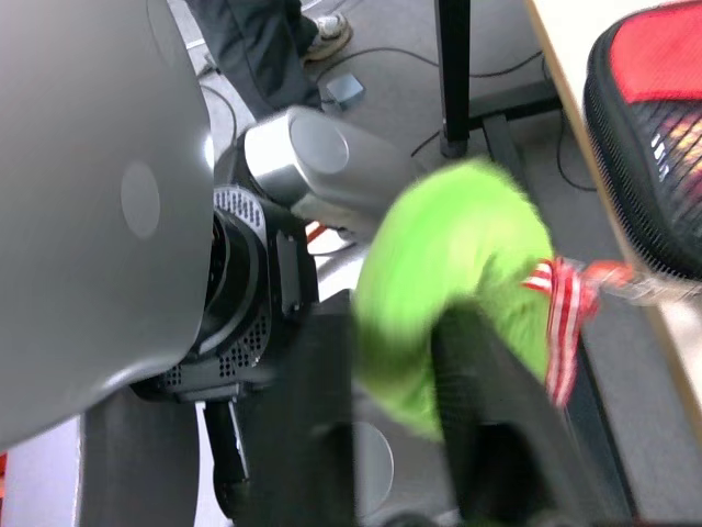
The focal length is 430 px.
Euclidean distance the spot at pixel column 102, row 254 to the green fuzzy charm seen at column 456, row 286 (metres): 0.077
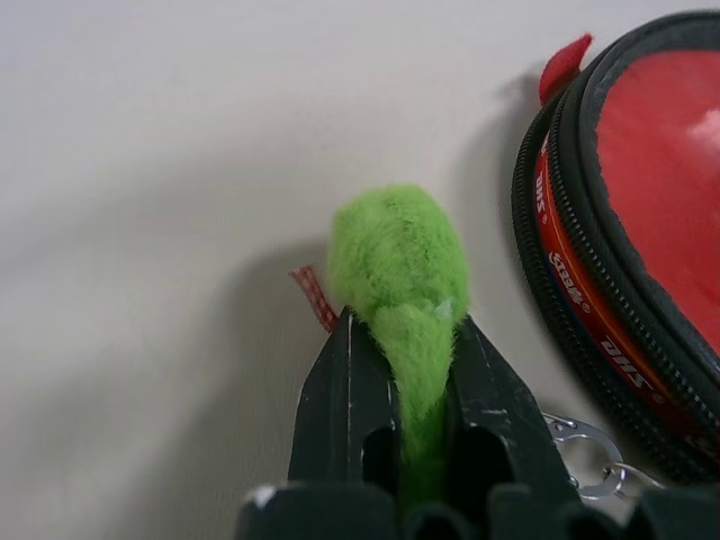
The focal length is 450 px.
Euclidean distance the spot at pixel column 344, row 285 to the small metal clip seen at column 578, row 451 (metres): 0.073
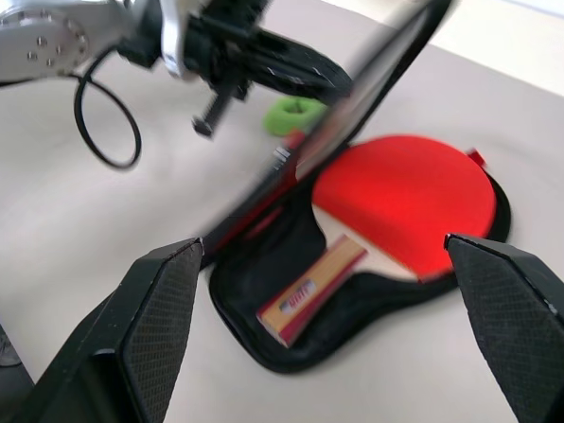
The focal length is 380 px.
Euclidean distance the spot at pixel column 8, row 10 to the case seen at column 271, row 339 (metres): 0.269
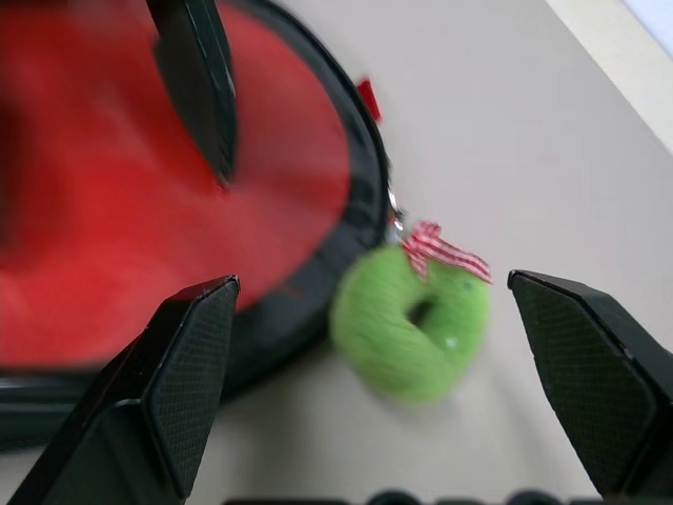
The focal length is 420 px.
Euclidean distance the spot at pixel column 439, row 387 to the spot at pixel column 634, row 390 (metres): 0.081
